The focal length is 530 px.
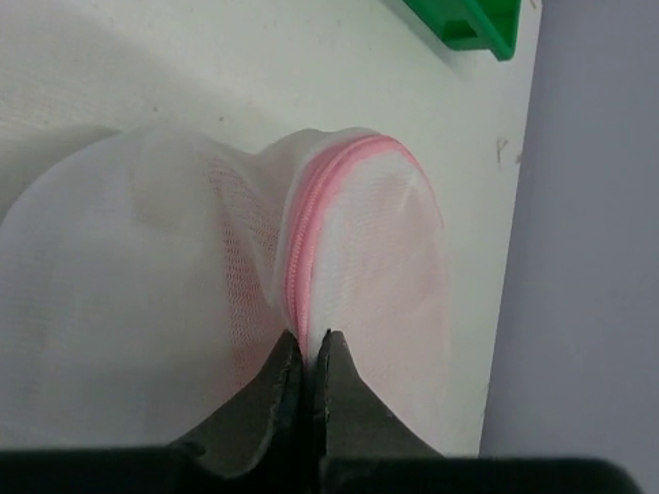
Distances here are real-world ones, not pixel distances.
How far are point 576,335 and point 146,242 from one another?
670mm

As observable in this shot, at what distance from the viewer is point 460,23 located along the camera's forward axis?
481 millimetres

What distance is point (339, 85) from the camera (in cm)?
40.1

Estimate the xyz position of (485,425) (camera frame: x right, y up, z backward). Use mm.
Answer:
(234, -268, -780)

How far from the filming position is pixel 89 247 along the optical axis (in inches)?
9.03

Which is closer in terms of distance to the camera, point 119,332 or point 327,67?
point 119,332

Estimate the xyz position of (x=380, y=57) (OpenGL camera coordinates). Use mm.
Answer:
(43, 157, -442)

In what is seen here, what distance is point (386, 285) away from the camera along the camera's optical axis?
18.3 centimetres

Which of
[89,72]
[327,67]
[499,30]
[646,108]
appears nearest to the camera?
[89,72]

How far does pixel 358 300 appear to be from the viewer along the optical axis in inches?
6.60

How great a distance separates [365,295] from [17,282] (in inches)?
5.87

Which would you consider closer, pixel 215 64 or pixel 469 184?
pixel 215 64

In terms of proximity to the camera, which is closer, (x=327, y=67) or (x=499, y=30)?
(x=327, y=67)

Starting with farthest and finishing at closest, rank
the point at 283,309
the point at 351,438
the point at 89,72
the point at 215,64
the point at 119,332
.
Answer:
1. the point at 215,64
2. the point at 89,72
3. the point at 119,332
4. the point at 283,309
5. the point at 351,438

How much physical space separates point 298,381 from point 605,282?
727mm

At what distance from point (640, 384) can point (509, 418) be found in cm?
18.4

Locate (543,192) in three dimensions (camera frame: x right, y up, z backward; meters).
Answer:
(0.324, 0.082, -0.789)

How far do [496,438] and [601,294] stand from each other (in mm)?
260

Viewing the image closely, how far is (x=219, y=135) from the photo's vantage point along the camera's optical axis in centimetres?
31.2

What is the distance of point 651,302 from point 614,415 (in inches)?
6.28

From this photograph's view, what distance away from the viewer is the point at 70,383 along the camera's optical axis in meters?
0.223

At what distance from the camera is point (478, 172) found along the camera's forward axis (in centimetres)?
63.6

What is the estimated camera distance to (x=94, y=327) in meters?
0.224
